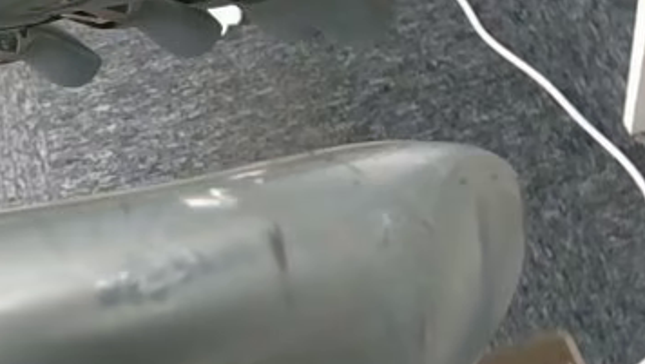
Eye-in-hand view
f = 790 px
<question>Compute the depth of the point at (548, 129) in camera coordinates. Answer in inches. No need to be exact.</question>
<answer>About 31 in.</answer>
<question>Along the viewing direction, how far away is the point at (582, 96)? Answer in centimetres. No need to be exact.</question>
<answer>About 80 cm from the camera.</answer>
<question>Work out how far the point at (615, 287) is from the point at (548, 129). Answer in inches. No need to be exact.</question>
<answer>Just about 6 in.</answer>
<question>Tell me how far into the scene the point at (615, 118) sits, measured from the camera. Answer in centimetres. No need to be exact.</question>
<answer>Roughly 79 cm.</answer>
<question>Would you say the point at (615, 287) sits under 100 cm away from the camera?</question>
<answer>Yes.</answer>
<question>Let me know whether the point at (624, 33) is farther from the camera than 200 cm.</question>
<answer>No.</answer>
